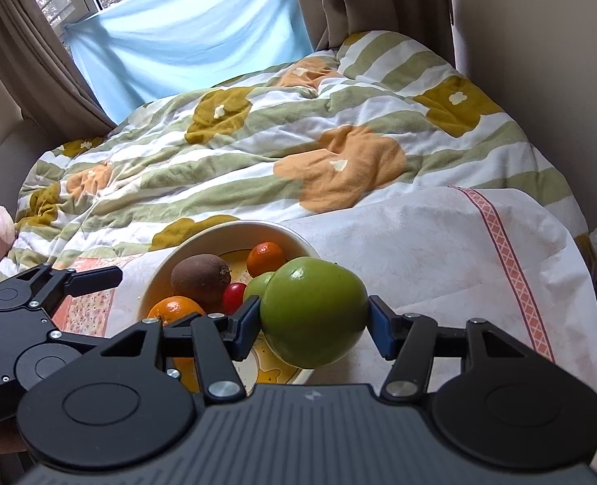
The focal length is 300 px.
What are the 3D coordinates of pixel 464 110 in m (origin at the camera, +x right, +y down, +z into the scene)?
(0.395, -0.314, 0.591)

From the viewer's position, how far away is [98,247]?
29.66 inches

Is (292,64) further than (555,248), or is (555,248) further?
(292,64)

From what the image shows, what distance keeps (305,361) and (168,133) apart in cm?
101.0

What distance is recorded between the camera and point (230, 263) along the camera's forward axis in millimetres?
311

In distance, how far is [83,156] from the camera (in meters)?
1.07

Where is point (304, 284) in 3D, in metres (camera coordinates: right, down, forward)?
(0.002, 0.017, 0.121)

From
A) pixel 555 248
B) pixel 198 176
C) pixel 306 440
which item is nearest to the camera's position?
pixel 306 440

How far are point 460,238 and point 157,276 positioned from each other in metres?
0.31

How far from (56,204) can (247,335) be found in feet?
3.89

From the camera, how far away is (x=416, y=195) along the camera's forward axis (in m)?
0.32

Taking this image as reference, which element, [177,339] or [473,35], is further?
[473,35]

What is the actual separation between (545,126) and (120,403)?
1.01 meters

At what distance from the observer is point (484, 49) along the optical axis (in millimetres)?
759

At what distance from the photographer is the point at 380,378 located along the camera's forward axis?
0.695 ft

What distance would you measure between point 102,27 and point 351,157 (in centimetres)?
143.1

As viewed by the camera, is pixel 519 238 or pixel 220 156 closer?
pixel 519 238

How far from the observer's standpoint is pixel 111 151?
1.03m

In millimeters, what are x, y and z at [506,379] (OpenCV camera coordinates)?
(47, 32, 52)

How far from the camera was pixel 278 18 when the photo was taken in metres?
1.08

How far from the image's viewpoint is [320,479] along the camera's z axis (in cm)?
3.6

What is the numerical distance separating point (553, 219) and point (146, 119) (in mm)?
1312

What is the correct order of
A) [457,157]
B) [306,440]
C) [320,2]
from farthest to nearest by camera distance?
[320,2]
[457,157]
[306,440]
